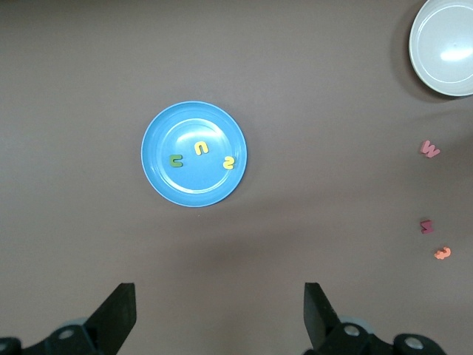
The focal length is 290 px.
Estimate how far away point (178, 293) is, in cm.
58.9
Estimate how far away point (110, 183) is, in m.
0.560
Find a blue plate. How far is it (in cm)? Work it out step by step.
Position in the image: (194, 146)
Opposite edges: (141, 154), (246, 154)
Size in pixels = 246 - 141 = 105 px
True size ≈ 19.7 cm
Depth = focal length × true size / size in pixels = 290 × 19.7 / 105 = 54.4 cm
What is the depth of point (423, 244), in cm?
58.8
